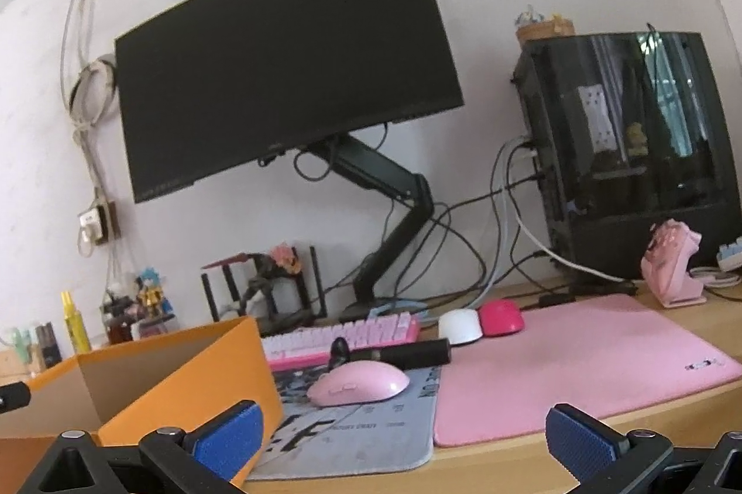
What's the spatial distance between the pink desk mat near (580, 370) and the light wooden desk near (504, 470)? No need to be exact.
Answer:
16 cm.
The pink computer mouse, length end to end? No need to be exact.
Answer:
11 cm.
Which of the grey printed mat near (351, 434) and the light wooden desk is the camera farther from?
Answer:
The grey printed mat.
